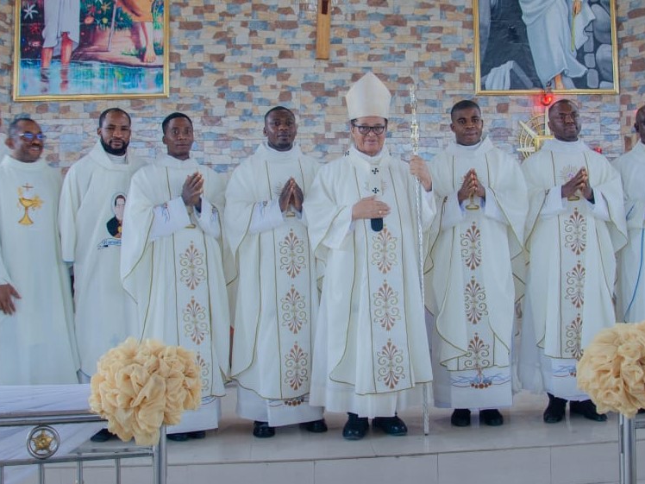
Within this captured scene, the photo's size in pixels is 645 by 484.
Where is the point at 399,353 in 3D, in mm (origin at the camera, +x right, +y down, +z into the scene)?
(442, 636, 4233)

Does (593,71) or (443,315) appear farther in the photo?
(593,71)

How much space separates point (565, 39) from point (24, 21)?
7276 millimetres

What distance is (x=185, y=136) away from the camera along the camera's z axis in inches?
183

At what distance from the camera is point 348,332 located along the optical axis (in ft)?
14.1

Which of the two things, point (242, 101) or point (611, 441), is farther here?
point (242, 101)

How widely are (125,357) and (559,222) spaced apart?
311 cm

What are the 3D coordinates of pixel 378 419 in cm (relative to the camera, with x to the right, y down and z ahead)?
(34, 107, 446)

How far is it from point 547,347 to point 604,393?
224cm

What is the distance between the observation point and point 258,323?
14.8ft

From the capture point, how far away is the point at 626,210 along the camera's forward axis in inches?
187

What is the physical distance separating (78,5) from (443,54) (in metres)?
4.94

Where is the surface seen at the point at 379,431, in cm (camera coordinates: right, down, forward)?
(34, 113, 442)

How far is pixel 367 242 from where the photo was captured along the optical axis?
14.2ft

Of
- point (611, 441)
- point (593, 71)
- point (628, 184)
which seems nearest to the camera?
point (611, 441)

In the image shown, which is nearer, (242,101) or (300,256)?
(300,256)

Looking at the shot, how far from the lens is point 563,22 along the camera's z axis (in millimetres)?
10013

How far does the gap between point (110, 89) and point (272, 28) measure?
2285 millimetres

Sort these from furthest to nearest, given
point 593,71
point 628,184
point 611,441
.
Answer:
point 593,71
point 628,184
point 611,441

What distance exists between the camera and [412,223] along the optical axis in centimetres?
446

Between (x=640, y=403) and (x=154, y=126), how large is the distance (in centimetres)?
863

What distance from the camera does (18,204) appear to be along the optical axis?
4.67 m

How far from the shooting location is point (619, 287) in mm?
4822
